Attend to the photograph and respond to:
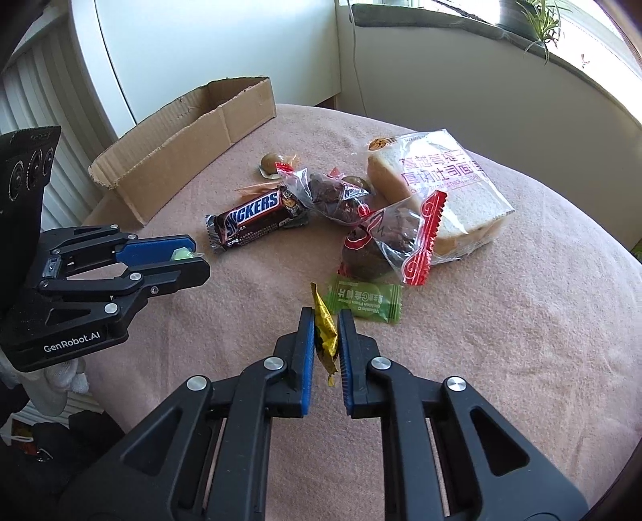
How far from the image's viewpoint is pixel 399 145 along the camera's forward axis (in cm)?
18.0

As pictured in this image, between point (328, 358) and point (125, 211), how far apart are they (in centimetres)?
23.9

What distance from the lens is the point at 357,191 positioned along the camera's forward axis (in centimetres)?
16.3

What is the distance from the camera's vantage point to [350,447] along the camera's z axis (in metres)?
0.100

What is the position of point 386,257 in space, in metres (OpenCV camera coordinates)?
(0.031, 0.002, 0.116)

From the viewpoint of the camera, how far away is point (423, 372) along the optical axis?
121 millimetres

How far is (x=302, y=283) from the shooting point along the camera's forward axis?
0.162 metres

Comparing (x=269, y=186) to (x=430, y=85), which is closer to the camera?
(x=269, y=186)

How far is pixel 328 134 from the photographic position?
26.9 cm

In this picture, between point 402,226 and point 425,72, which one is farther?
point 425,72

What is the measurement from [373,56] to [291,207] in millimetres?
641

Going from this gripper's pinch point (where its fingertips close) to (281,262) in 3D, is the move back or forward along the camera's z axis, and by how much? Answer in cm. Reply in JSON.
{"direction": "forward", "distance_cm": 4.4}

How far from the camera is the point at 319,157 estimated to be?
24.4 centimetres

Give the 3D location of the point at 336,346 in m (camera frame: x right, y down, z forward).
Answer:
(0.006, 0.041, 0.102)

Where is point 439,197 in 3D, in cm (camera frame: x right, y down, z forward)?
(6.2, -3.0, 11.9)

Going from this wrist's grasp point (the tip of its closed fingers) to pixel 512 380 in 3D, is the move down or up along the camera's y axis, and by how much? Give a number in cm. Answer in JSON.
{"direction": "down", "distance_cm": 4.3}

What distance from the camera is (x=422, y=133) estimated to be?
0.187 meters

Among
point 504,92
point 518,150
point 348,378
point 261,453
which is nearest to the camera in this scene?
point 261,453

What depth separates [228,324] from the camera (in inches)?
5.81

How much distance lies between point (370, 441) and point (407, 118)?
74.2 cm

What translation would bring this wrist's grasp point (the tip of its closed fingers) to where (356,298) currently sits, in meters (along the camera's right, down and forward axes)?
(0.019, -0.009, 0.018)

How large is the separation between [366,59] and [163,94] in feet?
1.803

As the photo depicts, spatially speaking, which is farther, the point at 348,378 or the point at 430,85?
the point at 430,85

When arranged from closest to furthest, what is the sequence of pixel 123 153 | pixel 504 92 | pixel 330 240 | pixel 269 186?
pixel 330 240 < pixel 269 186 < pixel 123 153 < pixel 504 92

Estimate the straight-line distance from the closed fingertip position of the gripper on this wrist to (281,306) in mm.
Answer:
36

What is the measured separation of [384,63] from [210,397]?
0.763 metres

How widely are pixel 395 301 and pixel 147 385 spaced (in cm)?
18.0
